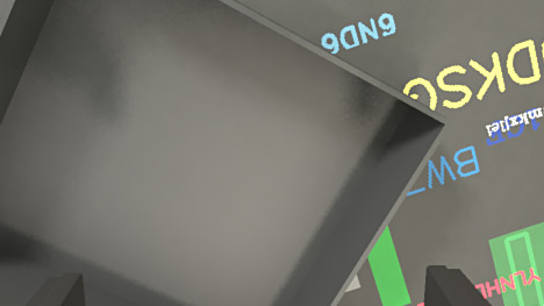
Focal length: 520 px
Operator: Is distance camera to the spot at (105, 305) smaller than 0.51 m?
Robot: Yes
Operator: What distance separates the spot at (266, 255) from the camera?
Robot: Roughly 27.7 cm
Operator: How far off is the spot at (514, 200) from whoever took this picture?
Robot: Roughly 27.9 cm
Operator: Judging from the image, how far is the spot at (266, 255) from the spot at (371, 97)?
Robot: Roughly 9.8 cm
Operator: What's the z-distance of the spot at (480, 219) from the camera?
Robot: Roughly 28.1 cm
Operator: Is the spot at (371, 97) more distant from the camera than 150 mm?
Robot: Yes
